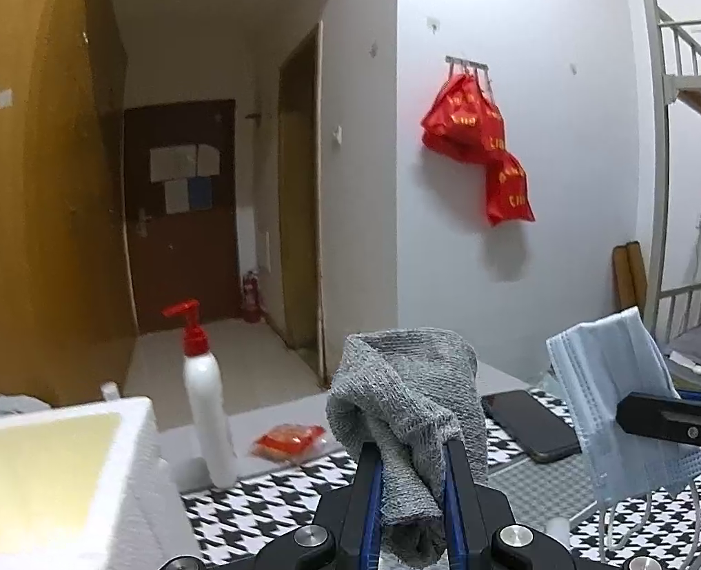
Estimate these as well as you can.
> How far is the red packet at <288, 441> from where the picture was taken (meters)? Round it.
about 0.47 m
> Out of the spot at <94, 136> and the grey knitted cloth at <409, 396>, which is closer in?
the grey knitted cloth at <409, 396>
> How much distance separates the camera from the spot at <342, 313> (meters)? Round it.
about 2.06 m
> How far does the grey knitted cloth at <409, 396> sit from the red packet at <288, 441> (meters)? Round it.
about 0.40 m
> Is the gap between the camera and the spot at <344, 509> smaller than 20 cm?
yes
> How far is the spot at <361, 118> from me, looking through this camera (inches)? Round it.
about 65 in
